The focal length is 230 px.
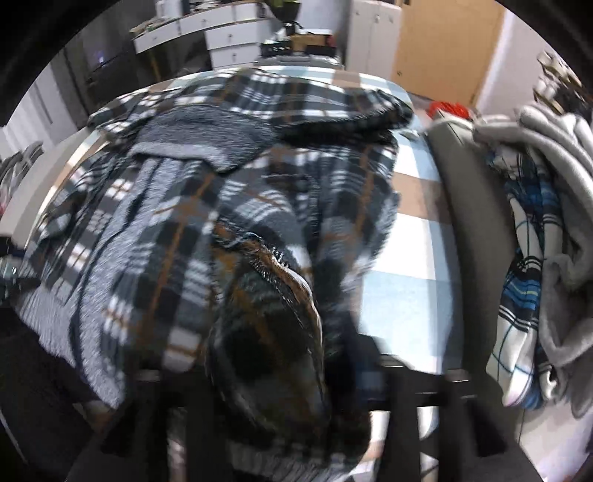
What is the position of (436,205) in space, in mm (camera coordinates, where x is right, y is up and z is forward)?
(140, 54, 210)

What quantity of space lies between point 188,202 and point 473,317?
9.63 inches

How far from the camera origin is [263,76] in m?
0.23

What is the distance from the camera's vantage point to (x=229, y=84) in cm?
21.7

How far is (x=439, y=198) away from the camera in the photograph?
8.48 inches

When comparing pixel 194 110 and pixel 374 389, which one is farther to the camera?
pixel 194 110

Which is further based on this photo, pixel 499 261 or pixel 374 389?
pixel 499 261

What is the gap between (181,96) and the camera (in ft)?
0.73

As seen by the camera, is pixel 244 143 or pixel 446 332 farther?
pixel 244 143

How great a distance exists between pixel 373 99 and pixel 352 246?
0.653ft

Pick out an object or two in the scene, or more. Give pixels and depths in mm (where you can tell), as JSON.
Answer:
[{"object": "wooden door", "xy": [445, 45]}, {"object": "jacket", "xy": [208, 208], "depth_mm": 161}]

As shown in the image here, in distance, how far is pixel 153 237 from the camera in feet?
0.47

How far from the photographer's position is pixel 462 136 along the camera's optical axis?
196mm

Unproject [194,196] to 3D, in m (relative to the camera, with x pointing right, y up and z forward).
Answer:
(-0.088, 0.048, 0.163)

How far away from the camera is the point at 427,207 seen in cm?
20.7

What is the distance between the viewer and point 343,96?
0.23m

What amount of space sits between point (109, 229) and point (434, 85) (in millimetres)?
2177

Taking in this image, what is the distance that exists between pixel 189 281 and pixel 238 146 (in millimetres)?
130
